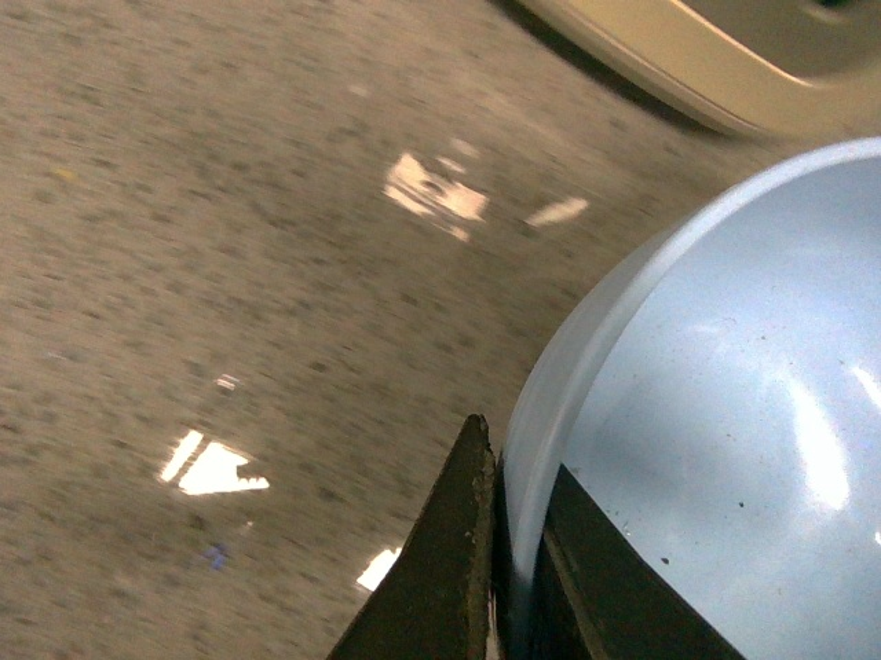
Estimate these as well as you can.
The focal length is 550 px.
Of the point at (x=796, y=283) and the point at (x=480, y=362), the point at (x=480, y=362) is lower.
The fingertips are 40 mm off the work surface.
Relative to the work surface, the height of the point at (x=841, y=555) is 29 mm.
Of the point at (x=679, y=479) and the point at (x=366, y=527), the point at (x=366, y=527) is lower.
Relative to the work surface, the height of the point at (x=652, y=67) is 25 mm.
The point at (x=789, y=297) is 37 mm above the work surface.
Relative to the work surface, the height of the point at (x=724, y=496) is 25 mm.
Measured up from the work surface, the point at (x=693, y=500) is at 25 mm.
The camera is 138 mm above the work surface.
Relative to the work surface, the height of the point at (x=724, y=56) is 39 mm.
